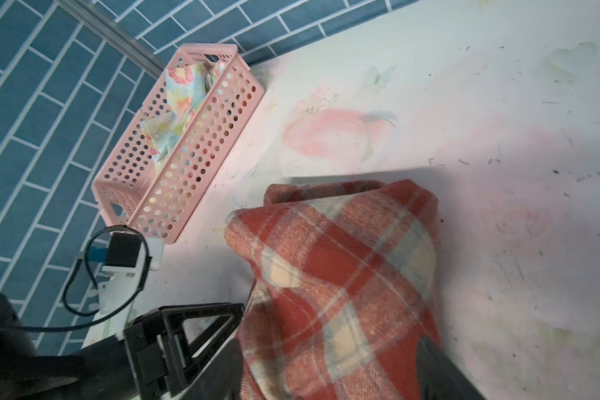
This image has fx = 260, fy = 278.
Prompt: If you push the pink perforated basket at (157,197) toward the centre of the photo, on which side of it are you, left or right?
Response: left

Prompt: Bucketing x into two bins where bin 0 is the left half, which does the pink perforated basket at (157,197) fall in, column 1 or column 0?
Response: column 0

